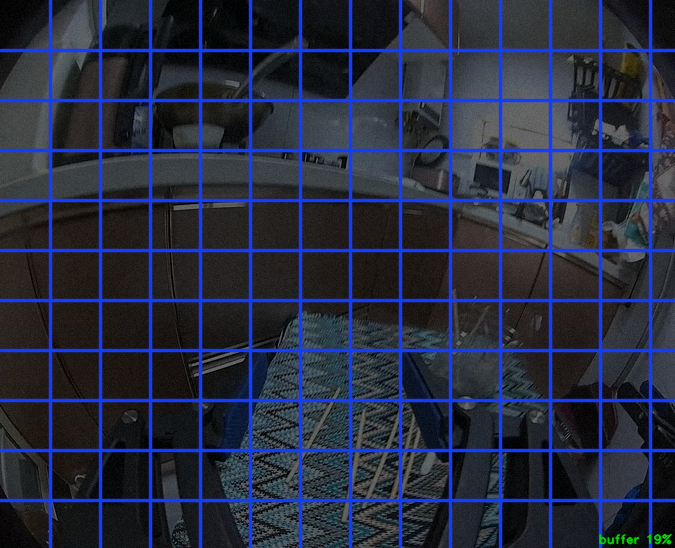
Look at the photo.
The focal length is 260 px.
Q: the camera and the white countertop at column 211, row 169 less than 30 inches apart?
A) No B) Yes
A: B
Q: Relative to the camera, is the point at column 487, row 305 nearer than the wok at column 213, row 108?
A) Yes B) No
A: B
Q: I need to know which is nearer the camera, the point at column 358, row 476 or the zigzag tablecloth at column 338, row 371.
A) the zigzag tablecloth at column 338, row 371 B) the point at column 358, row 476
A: B
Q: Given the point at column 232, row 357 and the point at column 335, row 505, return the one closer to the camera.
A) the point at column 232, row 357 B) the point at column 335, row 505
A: B
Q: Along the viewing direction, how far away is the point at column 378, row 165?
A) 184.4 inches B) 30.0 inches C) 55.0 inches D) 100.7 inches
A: C
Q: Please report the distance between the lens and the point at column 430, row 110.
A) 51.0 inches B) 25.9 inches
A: A
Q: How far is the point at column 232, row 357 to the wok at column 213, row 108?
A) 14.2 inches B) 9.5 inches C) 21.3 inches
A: C
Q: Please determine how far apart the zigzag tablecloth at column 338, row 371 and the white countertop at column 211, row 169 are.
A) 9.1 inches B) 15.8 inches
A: B
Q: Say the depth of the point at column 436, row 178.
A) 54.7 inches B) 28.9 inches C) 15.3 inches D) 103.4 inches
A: A
